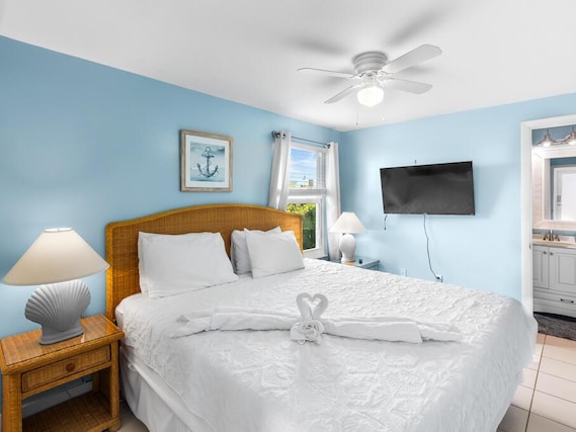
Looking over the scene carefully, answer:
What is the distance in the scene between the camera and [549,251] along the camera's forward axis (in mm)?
3947

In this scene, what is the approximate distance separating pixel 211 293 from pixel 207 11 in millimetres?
1780

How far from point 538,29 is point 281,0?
1567 millimetres

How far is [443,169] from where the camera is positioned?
145 inches

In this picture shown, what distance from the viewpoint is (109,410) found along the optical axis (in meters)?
1.95

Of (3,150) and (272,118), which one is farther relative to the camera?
(272,118)

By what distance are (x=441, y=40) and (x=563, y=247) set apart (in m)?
3.29

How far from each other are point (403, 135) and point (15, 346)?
4.23m

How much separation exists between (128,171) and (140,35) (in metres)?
0.99

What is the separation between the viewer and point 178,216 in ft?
8.89

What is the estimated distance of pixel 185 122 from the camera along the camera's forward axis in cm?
281

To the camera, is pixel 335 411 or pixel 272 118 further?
pixel 272 118

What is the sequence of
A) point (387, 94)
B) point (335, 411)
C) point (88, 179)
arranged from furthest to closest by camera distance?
point (387, 94)
point (88, 179)
point (335, 411)

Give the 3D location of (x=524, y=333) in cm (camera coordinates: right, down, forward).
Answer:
(147, 73, 199)

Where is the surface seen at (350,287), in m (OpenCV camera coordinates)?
(0.49, 0.56, 2.45)

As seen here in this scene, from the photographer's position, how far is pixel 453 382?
120 cm

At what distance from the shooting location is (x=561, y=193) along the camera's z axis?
166 inches

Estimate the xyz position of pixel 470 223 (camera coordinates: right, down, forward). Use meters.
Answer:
(2.08, 0.08, 3.64)

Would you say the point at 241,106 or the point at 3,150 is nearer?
the point at 3,150

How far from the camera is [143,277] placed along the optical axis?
7.58 ft

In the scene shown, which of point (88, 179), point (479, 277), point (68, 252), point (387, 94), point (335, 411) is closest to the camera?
point (335, 411)

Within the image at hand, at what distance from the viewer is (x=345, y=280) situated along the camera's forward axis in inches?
104

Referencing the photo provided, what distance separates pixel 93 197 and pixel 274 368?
1.84 m
